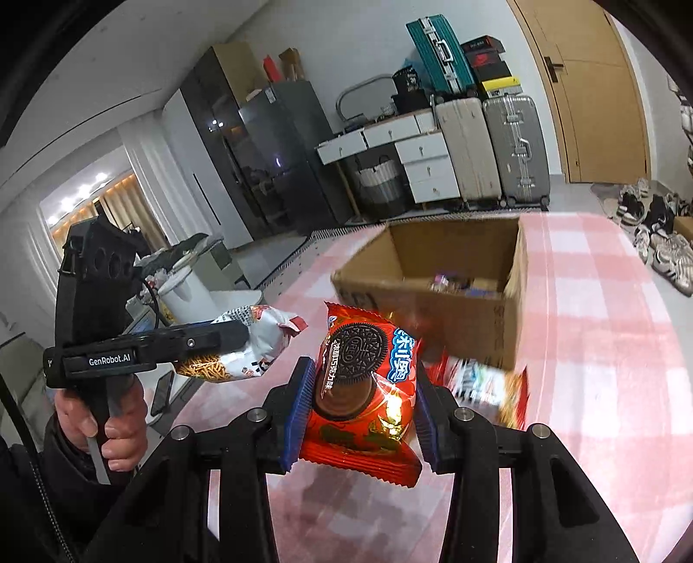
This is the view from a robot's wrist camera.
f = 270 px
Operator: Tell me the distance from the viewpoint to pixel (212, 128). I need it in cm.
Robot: 238.4 centimetres
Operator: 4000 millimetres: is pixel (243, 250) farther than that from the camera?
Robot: no
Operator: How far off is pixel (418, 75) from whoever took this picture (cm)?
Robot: 136.6 centimetres
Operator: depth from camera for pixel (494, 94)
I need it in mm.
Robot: 1231 millimetres
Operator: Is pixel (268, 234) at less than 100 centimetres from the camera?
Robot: no
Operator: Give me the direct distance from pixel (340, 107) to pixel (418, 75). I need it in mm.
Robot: 949 millimetres
